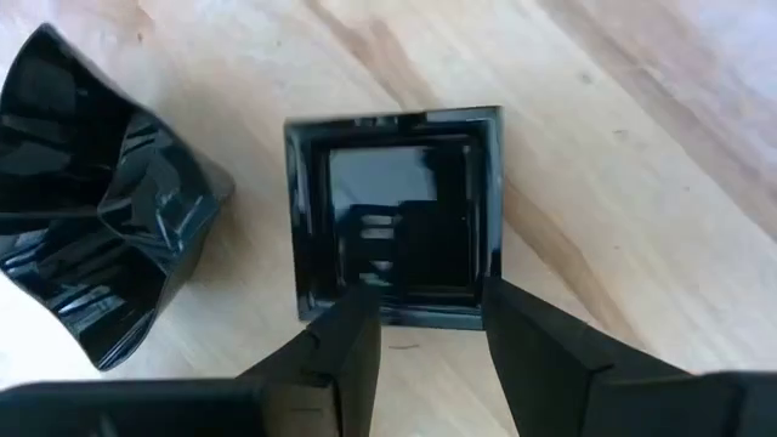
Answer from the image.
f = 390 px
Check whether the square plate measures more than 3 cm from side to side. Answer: Yes
